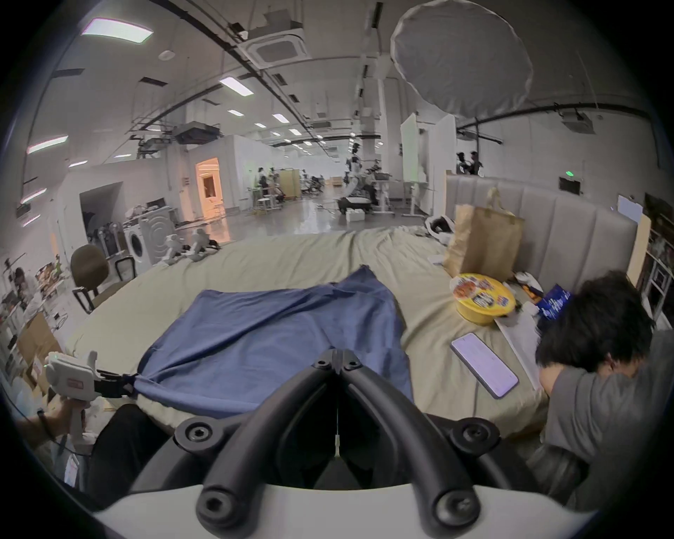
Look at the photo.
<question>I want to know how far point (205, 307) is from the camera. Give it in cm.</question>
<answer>52.8 centimeters</answer>
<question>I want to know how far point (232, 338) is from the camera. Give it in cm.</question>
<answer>41.4 centimeters</answer>
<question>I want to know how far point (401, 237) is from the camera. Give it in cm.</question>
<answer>101.3 centimeters</answer>
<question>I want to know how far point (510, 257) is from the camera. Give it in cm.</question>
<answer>48.6 centimeters</answer>
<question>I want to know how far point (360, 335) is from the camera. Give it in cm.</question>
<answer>41.7 centimeters</answer>
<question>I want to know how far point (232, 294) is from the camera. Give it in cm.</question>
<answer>59.5 centimeters</answer>
